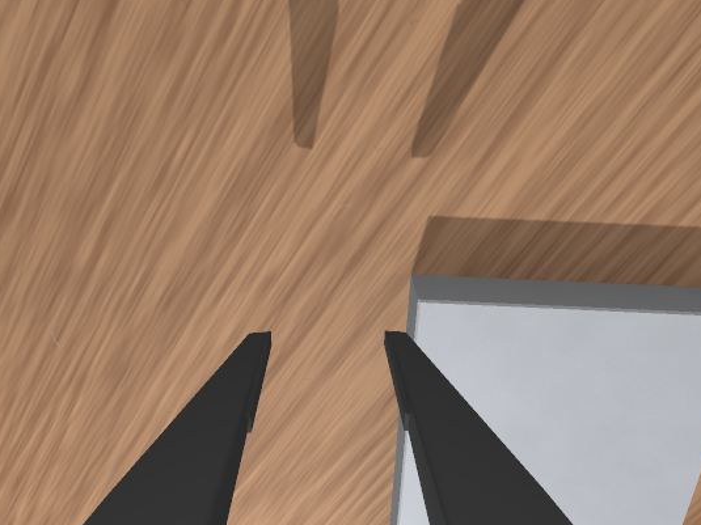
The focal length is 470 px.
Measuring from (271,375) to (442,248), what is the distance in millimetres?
89

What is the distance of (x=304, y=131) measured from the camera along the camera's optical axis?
0.166 metres

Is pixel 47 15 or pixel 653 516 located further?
pixel 653 516

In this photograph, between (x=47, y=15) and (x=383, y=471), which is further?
(x=383, y=471)

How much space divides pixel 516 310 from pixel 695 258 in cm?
7.8

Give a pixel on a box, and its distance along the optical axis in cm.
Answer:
(579, 402), 16.9 cm

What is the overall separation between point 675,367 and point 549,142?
0.293 ft

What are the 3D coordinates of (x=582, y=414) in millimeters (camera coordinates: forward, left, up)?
(170, -84, -55)

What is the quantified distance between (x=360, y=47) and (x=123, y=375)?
0.164 m

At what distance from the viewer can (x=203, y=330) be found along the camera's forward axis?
193mm

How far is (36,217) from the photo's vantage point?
7.04 inches

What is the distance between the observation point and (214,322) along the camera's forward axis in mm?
191

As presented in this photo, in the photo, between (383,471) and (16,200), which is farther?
(383,471)

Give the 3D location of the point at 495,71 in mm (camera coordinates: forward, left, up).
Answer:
(158, -49, 64)

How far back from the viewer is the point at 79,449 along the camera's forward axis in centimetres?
21.4

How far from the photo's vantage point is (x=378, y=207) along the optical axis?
6.85 inches

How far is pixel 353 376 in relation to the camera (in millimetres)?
198

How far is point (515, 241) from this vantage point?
0.177m
